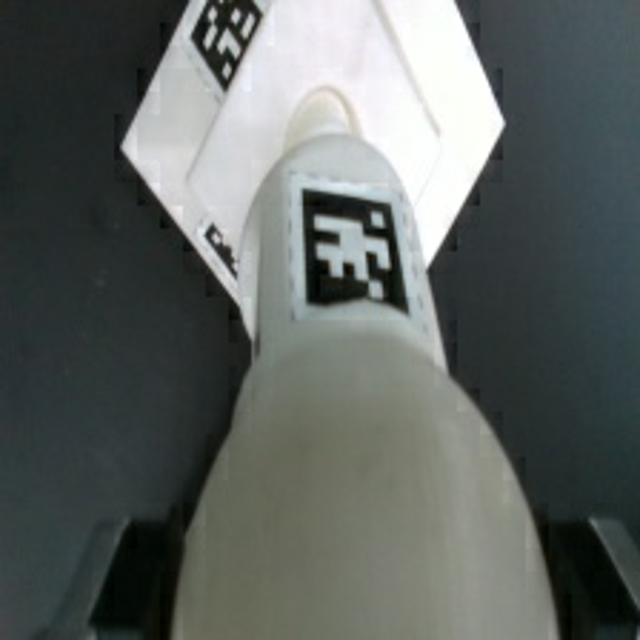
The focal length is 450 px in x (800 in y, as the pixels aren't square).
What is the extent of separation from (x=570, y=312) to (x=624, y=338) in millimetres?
41

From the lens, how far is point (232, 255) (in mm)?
180

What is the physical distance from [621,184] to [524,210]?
0.186ft

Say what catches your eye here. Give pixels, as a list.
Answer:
- bulb (350, 372)

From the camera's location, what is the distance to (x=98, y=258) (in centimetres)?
18.7

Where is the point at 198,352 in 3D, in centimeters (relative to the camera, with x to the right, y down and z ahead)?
(-5.7, 1.0, 20.6)

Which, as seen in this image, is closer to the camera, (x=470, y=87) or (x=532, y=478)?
(x=470, y=87)

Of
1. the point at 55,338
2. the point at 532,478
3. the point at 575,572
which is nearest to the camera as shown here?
the point at 575,572

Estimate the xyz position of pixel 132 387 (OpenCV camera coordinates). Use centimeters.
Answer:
(-8.6, 1.8, 20.3)

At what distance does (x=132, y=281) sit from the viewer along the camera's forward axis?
0.631 feet

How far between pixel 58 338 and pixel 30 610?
0.269ft

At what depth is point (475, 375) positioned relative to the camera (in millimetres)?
243

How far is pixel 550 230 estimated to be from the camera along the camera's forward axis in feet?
0.77

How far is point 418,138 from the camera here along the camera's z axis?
0.18m

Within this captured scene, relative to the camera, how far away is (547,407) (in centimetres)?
25.9

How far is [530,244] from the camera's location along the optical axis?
0.23 meters

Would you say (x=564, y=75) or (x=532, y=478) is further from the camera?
(x=532, y=478)

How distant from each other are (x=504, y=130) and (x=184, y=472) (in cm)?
17.9
